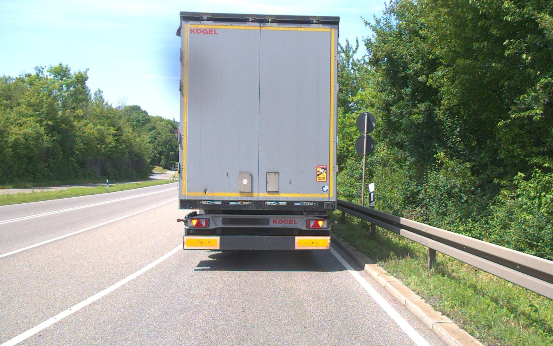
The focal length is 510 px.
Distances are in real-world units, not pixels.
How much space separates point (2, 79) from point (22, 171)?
3286 cm

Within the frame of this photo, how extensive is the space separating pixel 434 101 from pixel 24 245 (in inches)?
441

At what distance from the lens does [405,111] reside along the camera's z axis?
589 inches

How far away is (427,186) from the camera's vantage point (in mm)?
15568

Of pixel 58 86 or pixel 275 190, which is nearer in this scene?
pixel 275 190

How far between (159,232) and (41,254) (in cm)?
413

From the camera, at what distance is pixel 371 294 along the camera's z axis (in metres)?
6.81

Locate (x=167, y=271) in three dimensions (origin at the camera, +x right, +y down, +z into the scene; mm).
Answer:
(-1732, 1490, 8153)

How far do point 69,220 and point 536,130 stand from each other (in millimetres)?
13889

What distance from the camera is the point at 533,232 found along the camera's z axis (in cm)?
846

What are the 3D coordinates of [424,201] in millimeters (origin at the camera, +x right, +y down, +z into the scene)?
(4467, 831, 15412)

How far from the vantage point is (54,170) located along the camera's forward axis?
5418cm

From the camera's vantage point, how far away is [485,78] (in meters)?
13.1

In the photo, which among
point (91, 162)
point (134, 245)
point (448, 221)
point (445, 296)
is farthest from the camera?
point (91, 162)

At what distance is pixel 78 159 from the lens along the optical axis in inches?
2468

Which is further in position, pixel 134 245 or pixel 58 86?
pixel 58 86

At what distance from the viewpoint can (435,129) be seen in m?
15.4

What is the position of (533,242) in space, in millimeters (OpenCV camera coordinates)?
(4564, 1185, 9059)

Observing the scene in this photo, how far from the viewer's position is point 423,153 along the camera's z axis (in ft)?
51.6

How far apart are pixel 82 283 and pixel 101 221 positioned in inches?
380

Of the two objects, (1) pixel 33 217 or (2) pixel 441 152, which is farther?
(1) pixel 33 217

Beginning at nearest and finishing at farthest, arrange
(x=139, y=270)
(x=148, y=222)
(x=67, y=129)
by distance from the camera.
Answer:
(x=139, y=270) < (x=148, y=222) < (x=67, y=129)

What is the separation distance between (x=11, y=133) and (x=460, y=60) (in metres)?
43.5
